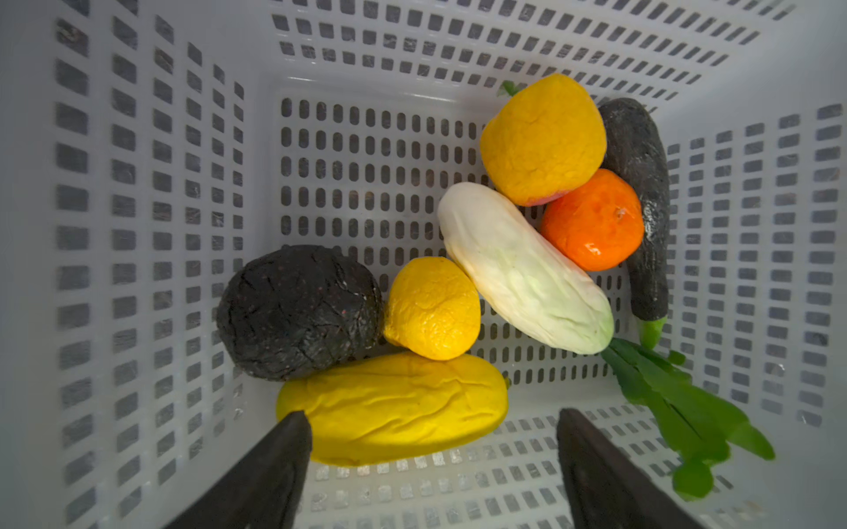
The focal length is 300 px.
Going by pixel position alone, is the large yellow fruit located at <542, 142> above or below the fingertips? Above
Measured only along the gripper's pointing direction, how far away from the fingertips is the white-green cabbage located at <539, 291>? 8 cm
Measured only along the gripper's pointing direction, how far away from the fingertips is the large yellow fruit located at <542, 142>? 9 cm
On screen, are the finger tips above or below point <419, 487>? Above
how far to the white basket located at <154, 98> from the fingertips 15 cm
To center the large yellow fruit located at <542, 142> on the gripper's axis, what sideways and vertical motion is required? Right 6 cm; up 7 cm
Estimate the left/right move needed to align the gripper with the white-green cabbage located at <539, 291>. Right 6 cm
